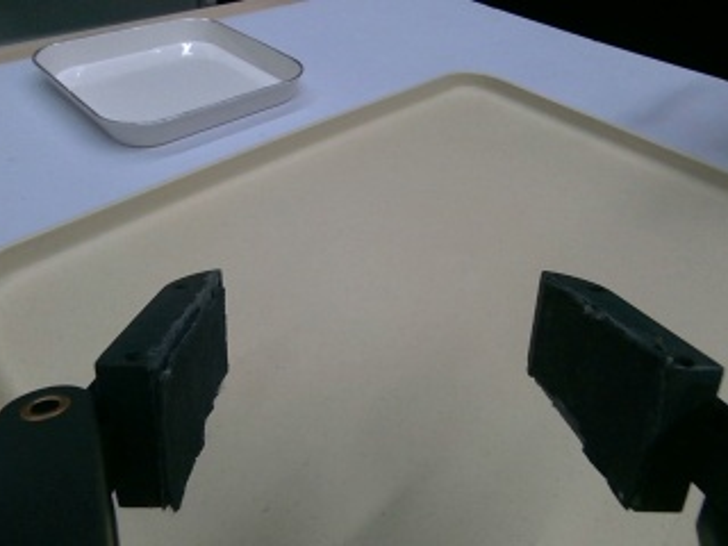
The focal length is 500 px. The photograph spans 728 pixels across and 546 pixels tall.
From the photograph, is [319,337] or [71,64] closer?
[319,337]

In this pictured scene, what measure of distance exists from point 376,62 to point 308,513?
0.382 m

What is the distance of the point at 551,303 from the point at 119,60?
1.349 ft

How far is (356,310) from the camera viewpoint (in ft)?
0.714

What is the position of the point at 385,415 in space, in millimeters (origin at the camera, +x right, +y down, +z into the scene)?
(8, 52, 183)

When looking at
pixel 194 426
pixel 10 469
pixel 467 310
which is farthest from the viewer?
pixel 467 310

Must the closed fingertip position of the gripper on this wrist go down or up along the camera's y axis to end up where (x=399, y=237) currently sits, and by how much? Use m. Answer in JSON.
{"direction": "up", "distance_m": 0.026}

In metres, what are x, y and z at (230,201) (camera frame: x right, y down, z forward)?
(-0.072, -0.038, 0.262)

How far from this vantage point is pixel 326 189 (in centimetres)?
28.0

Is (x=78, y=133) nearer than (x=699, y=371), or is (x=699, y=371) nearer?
(x=699, y=371)

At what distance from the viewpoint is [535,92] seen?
14.91 inches

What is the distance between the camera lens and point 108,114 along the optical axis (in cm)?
32.6

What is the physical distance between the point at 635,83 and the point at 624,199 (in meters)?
0.204

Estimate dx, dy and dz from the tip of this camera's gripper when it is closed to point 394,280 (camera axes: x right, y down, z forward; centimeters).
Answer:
(1.1, -0.4, 12.0)

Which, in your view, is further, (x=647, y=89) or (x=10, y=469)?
(x=647, y=89)

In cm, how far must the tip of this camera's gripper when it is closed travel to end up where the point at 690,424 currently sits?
6.2

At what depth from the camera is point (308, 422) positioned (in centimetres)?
17.7

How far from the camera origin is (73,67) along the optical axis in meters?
0.366

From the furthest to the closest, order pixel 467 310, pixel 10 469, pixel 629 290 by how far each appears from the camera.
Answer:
1. pixel 629 290
2. pixel 467 310
3. pixel 10 469

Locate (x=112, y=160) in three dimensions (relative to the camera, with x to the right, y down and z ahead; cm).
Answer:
(-15.2, -6.8, 28.9)

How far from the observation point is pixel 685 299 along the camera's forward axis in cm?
24.7

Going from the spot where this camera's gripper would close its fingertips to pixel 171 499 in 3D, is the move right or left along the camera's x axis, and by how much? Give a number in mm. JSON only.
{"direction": "left", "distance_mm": 31}

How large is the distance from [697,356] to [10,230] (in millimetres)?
281

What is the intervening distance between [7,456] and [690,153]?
386mm

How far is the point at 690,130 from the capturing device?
1.275ft

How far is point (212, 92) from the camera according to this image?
364 millimetres
